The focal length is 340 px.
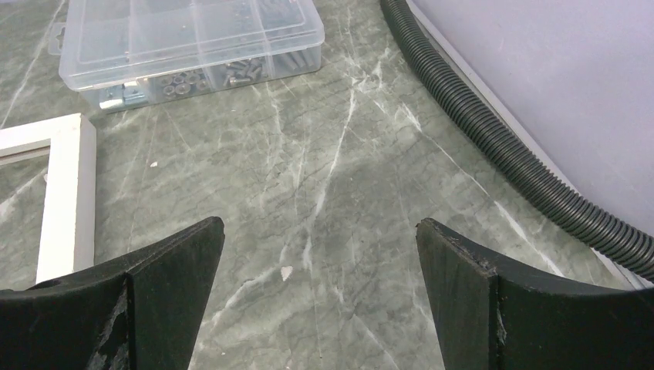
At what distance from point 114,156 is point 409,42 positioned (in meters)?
0.265

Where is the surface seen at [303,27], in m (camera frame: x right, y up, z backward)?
(-0.025, 0.131, -0.279)

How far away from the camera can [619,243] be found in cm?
20.5

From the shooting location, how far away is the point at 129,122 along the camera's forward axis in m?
0.274

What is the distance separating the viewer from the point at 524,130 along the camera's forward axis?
29.6cm

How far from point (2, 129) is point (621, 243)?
43.2 cm

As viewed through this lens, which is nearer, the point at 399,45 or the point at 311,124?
the point at 311,124

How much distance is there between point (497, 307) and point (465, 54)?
33.8 cm

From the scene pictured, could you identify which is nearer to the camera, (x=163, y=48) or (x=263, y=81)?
(x=163, y=48)

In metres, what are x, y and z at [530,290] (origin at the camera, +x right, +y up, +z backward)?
(0.040, -0.022, -0.068)

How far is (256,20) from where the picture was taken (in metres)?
0.282

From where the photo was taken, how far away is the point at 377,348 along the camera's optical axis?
192 millimetres

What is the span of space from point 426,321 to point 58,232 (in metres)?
0.232

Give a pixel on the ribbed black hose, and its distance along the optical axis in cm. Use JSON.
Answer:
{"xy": [493, 131], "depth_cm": 24.6}

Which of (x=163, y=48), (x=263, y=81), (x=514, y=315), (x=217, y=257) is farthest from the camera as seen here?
(x=263, y=81)

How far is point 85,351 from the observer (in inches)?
2.66

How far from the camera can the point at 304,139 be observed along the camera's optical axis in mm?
267

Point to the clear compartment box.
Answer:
(193,39)

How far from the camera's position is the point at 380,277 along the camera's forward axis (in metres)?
0.213
